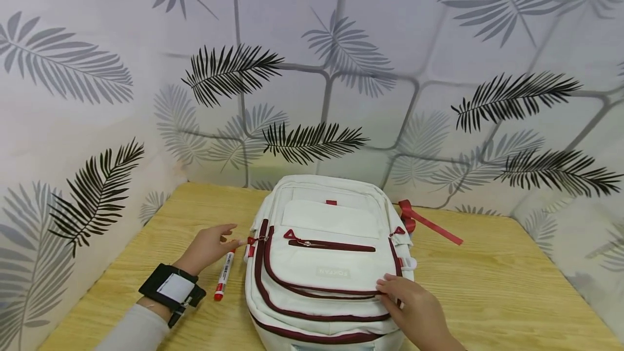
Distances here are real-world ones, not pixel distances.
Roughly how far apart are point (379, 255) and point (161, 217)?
537mm

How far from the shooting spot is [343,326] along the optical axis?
0.386 metres

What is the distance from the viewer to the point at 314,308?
15.32 inches

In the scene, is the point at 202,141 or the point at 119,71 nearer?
the point at 119,71

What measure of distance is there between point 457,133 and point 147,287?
2.247 ft

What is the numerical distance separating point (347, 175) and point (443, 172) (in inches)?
9.84

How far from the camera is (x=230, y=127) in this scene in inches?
24.59

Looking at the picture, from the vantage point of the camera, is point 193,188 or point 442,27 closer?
point 442,27

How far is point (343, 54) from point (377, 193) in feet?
1.242

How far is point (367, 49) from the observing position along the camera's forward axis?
498 mm

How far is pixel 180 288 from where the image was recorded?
373mm

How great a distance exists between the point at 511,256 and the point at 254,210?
0.663m

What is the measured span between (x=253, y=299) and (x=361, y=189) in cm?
39.6

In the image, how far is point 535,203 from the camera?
69.0 centimetres

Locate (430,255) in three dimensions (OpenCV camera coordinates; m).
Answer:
(0.289, 0.211, 0.608)

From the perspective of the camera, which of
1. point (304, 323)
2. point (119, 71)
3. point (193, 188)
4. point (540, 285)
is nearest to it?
point (304, 323)

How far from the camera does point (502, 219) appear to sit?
746 mm

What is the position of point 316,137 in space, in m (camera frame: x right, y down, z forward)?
(0.014, -0.109, 0.637)

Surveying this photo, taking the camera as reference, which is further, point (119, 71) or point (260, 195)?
point (260, 195)

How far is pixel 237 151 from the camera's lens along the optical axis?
676 mm

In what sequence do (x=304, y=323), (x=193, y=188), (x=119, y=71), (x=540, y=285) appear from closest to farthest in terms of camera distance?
(x=304, y=323) → (x=119, y=71) → (x=540, y=285) → (x=193, y=188)

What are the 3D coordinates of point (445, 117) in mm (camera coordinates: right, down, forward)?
(301, -146, 564)

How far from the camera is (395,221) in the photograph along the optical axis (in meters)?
0.591
